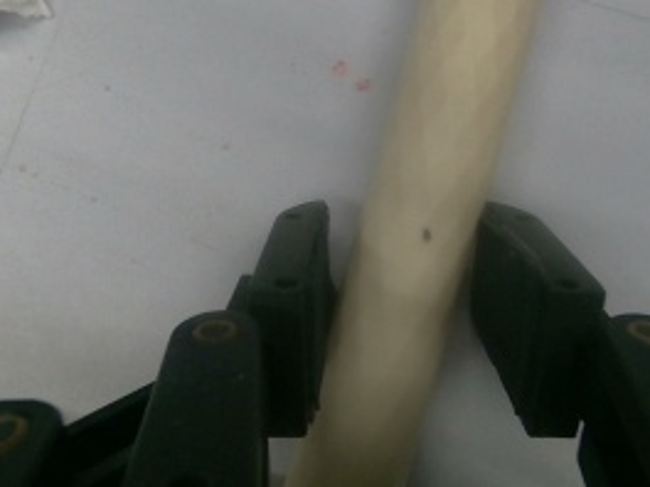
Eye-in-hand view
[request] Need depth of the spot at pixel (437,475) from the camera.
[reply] 106 mm
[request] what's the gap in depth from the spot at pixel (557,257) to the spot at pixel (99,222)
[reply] 38 mm
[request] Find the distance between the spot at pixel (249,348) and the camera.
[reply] 65 mm
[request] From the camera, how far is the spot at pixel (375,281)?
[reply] 87 mm
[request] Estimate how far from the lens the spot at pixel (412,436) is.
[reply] 86 mm
